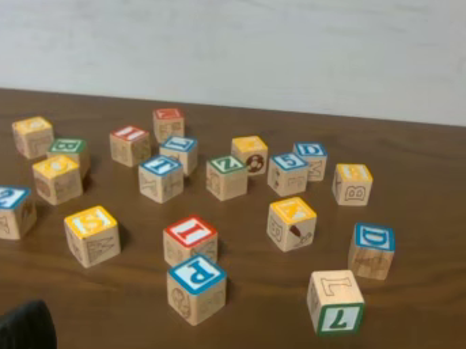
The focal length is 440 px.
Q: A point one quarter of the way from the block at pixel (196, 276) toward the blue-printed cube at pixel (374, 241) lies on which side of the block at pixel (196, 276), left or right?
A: right
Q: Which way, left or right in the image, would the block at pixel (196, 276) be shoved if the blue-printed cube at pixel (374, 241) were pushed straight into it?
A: left
